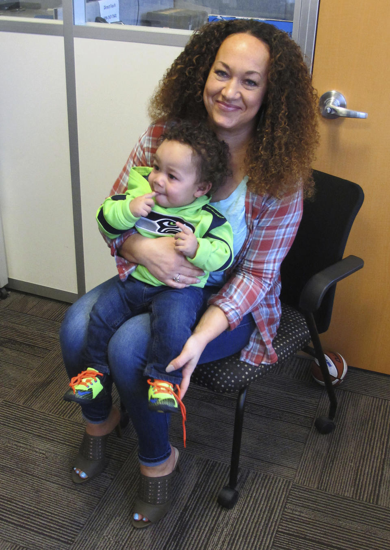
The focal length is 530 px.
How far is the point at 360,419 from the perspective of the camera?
1.92m

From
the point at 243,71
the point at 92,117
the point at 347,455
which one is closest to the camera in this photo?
the point at 243,71

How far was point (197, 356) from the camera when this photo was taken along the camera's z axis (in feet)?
4.33

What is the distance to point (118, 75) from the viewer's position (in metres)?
1.99

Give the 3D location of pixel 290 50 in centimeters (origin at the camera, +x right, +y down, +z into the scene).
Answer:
(24, -57, 135)

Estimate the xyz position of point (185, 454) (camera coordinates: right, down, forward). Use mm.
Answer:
(-30, 592, 1752)

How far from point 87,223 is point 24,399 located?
78 cm

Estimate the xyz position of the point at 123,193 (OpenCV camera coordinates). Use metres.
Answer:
(-0.21, -0.24, 1.54)

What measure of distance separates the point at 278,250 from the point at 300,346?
316 millimetres

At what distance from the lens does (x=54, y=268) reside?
248 cm

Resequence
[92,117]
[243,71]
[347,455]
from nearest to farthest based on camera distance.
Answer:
1. [243,71]
2. [347,455]
3. [92,117]

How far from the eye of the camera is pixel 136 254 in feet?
4.63

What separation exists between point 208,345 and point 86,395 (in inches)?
13.5

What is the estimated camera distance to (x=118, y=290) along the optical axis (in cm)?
146

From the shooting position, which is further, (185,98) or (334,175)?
(334,175)

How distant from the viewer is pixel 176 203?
1.36 metres

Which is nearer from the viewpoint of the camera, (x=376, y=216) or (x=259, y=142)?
(x=259, y=142)

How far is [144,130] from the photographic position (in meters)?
2.04

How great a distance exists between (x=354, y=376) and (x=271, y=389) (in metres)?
0.36

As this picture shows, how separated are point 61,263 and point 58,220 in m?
0.21

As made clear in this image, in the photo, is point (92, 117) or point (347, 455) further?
point (92, 117)

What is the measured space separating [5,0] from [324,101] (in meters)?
1.36

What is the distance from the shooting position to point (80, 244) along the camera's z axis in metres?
2.35
